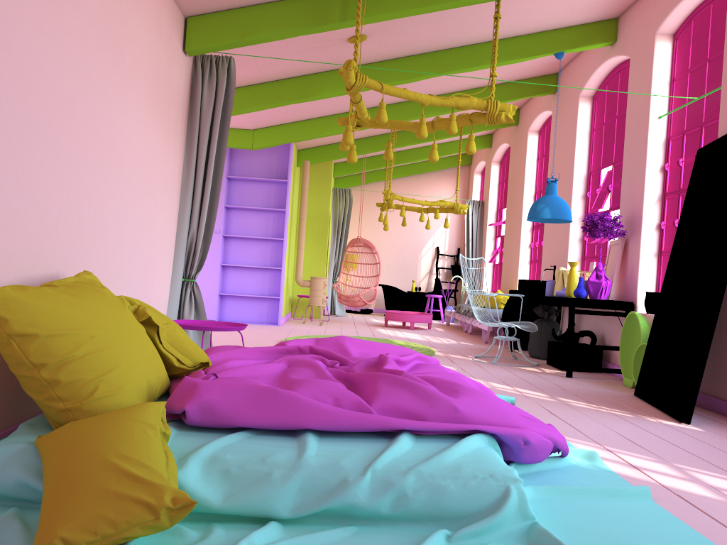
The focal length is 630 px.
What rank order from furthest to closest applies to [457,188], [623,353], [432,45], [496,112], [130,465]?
[457,188]
[432,45]
[623,353]
[496,112]
[130,465]

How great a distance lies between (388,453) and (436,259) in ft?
44.1

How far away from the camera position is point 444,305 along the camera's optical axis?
568 inches

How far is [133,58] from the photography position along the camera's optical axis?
4068 mm

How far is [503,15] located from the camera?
659 cm

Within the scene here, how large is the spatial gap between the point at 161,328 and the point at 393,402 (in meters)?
1.22

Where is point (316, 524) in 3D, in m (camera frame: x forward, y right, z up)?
(2.23, -0.17, -0.87)

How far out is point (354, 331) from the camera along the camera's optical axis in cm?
1016

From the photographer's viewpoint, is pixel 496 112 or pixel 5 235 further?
pixel 496 112

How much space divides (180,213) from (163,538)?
381 cm

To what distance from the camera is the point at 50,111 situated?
299 cm

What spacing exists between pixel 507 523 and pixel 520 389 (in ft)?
10.9

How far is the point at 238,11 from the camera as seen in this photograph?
5.22 m

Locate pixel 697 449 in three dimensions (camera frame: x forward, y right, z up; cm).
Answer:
(373, 198, -101)

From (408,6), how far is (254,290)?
6.00 metres

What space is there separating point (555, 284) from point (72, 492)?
21.4 ft

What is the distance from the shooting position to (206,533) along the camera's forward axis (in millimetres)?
2085

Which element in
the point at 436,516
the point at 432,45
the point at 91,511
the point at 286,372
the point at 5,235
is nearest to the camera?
the point at 91,511

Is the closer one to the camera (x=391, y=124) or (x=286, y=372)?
(x=286, y=372)

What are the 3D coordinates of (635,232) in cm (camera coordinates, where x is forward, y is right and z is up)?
(659, 285, 50)

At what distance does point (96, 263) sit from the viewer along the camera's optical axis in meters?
3.68

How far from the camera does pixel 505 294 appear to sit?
7.85 meters

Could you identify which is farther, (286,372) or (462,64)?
(462,64)
